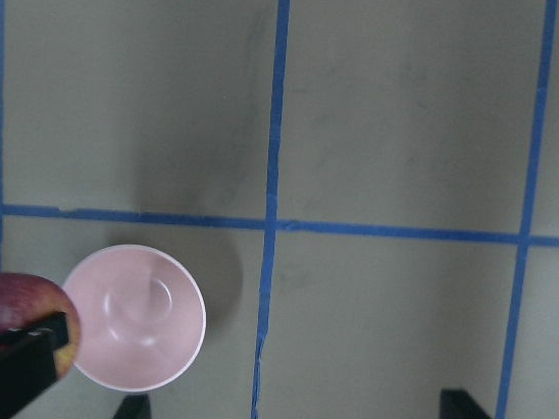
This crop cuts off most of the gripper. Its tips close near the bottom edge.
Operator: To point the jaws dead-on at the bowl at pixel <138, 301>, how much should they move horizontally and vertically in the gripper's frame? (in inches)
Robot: 4.8 to the left and 1.3 down
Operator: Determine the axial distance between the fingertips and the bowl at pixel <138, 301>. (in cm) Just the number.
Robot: 26.5
